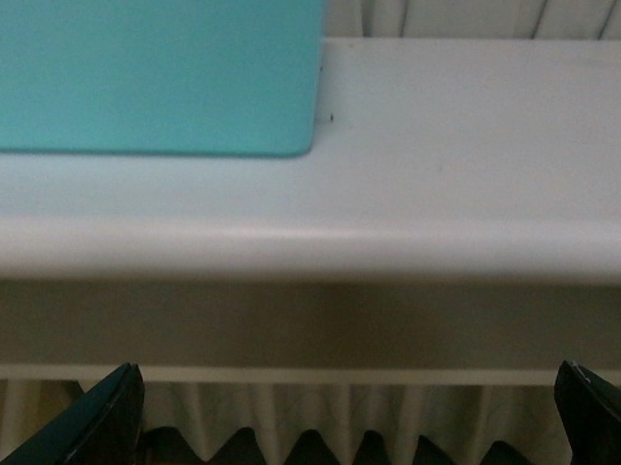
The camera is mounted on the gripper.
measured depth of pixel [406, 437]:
33.3 inches.
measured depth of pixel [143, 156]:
10.7 inches.
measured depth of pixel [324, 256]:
8.5 inches.
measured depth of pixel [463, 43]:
22.4 inches.
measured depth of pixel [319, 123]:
12.6 inches.
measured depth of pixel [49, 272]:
8.4 inches.
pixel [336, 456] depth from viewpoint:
35.0 inches.
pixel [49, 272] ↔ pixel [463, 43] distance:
19.8 inches.
